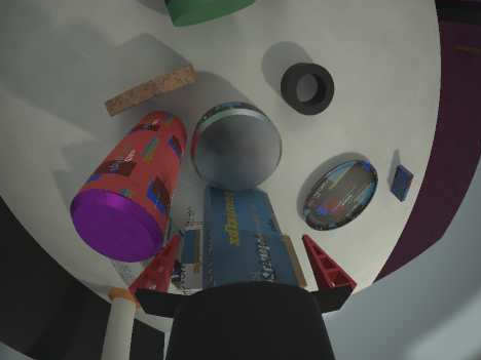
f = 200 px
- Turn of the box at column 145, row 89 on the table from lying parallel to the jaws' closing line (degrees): 17
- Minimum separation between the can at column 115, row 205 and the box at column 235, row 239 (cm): 5
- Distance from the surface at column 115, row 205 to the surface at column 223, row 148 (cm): 11
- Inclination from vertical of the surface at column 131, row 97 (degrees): 90
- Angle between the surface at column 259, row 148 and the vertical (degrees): 90
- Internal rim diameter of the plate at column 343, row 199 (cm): 12
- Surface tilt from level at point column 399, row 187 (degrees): 90
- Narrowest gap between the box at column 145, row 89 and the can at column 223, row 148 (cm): 3
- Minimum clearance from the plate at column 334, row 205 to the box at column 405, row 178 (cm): 5
